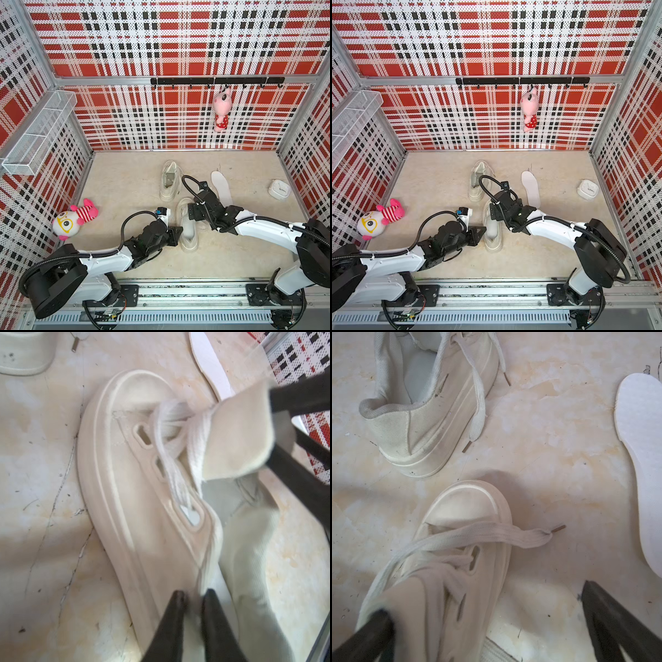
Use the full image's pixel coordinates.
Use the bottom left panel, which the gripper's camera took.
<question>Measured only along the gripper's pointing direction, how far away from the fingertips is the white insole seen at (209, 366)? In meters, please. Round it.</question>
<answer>0.34</answer>
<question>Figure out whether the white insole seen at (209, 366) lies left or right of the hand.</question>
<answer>right</answer>
